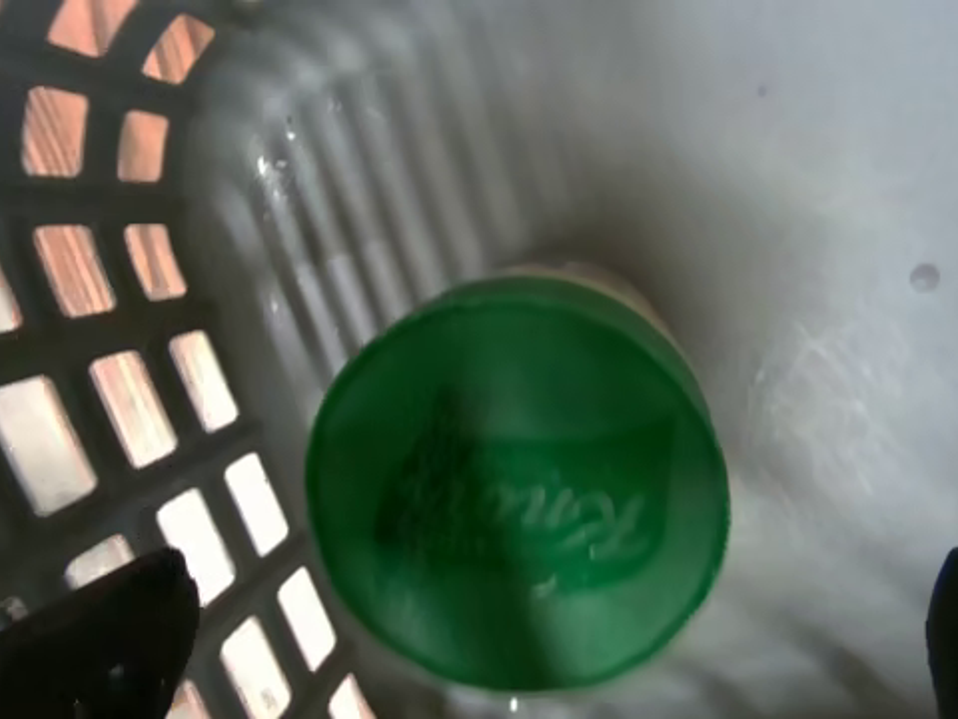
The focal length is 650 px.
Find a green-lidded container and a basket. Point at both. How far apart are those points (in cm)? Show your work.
Green-lidded container: pixel (521, 514), depth: about 9.7 cm
Basket: pixel (64, 400), depth: about 13.1 cm
Gap across the image: about 9.4 cm
Depth gap = 13.1 - 9.7 = 3.4 cm
Distance = sqrt(gap across the image^2 + depth gap^2) = sqrt(9.4^2 + 3.4^2) = 10.0 cm
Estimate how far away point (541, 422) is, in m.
0.09
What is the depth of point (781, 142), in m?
0.16
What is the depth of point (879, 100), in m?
0.15
